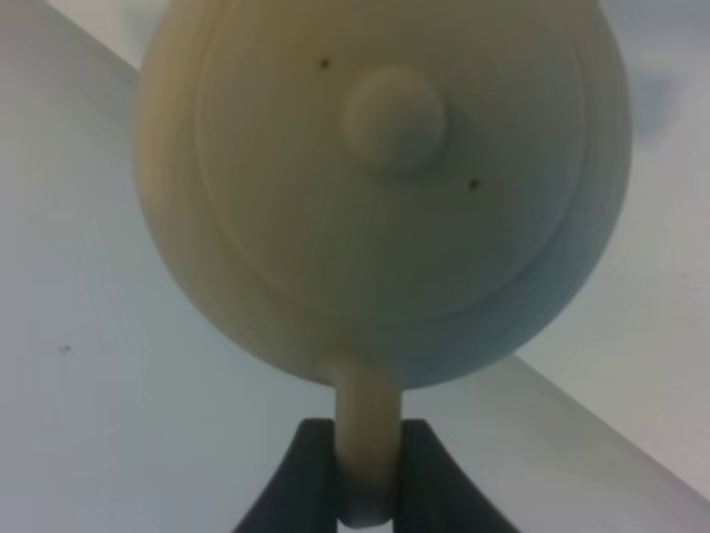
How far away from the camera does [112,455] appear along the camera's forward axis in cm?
33.2

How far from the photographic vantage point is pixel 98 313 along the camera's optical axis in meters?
0.319

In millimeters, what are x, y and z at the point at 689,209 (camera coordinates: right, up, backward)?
(127, 21, -257)

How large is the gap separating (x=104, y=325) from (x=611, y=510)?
285 millimetres

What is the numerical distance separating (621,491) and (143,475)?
0.831 ft

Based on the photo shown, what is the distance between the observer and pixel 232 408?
13.30 inches

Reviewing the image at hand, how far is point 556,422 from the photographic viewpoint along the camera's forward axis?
0.358 meters

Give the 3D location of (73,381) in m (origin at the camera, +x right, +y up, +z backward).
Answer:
(-0.133, -0.056, -0.323)

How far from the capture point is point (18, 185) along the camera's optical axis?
0.305 m

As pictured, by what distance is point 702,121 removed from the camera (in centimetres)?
23.1

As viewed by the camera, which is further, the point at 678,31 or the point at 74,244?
the point at 74,244

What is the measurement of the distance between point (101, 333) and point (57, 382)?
31 millimetres

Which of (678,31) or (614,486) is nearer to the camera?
(678,31)

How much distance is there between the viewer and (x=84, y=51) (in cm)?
29.4

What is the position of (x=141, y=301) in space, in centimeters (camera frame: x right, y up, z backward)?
(-10.1, -1.8, -32.1)

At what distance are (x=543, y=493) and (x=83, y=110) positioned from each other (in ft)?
0.980

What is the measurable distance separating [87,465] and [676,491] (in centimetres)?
30.9

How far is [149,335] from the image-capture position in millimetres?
324

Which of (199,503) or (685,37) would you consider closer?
(685,37)

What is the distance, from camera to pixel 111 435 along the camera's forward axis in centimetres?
33.1

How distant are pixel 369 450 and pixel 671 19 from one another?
0.175m
